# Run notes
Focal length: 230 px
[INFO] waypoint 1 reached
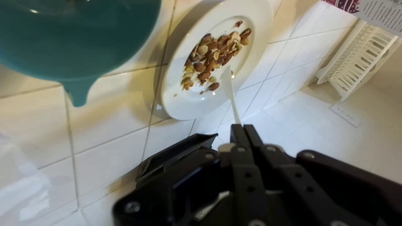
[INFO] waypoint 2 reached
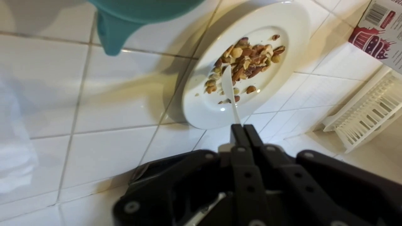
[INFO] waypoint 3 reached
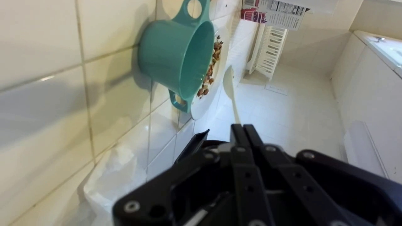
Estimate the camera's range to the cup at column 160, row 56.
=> Approximately 24.3 centimetres
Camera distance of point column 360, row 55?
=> Approximately 109.0 centimetres
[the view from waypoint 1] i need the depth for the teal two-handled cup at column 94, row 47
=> Approximately 16.1 centimetres
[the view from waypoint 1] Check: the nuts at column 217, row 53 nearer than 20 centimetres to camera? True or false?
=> False
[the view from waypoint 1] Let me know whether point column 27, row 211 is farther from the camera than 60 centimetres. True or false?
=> False
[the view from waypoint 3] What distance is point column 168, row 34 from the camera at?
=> Approximately 24.3 centimetres
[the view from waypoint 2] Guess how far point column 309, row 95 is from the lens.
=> Approximately 61.1 centimetres
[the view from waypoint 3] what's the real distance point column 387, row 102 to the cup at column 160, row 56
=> Approximately 75.9 centimetres
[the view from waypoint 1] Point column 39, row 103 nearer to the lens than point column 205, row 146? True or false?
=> True
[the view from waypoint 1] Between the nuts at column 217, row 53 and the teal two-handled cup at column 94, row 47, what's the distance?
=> Approximately 19.4 centimetres
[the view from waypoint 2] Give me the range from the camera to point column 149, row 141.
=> Approximately 35.1 centimetres
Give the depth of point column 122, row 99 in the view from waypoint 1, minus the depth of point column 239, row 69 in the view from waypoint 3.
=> -75.2 centimetres
